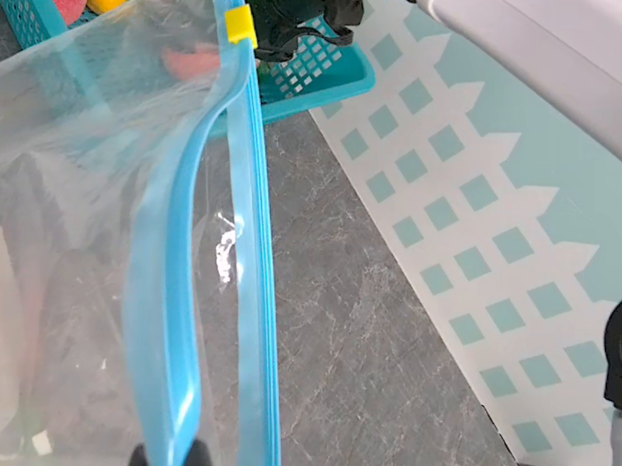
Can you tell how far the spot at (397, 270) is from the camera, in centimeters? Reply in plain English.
The spot at (397, 270) sits 67.0 centimeters from the camera.
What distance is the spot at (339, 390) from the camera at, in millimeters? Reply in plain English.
The distance between the lens and the spot at (339, 390) is 533 millimeters.
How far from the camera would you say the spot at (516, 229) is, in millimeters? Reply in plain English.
Relative to the camera, the spot at (516, 229) sits at a depth of 666 millimeters.
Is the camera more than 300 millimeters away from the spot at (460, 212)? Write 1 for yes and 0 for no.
1
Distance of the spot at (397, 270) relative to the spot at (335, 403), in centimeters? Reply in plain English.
The real-world distance between the spot at (335, 403) and the spot at (397, 270) is approximately 19.2 centimeters.
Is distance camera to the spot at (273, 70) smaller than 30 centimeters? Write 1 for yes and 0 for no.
0
